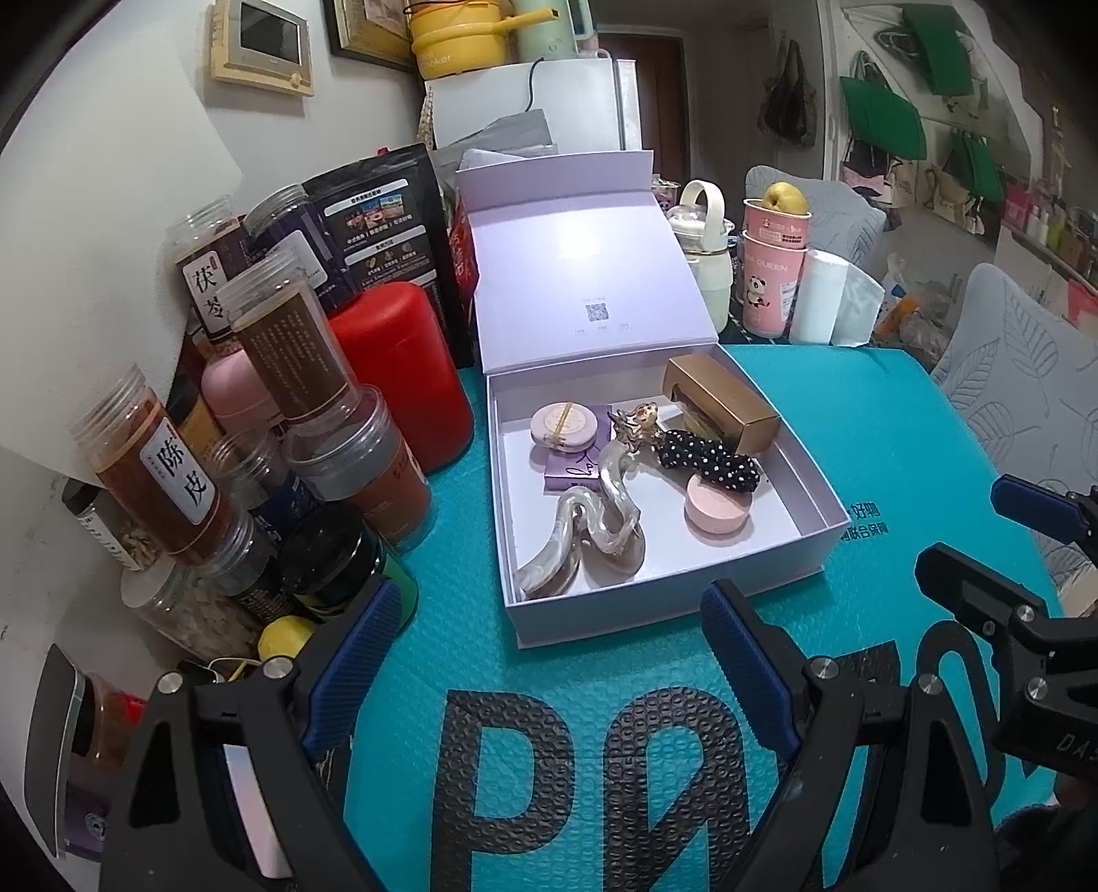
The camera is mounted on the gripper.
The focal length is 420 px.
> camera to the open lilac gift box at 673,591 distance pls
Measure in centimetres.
22 cm
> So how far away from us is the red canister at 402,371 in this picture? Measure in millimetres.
298 mm
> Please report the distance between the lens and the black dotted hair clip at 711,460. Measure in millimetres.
288 mm
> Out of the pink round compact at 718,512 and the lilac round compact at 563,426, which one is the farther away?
The lilac round compact
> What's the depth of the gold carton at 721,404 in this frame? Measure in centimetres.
29 cm
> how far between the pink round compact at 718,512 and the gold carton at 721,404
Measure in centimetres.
8 cm
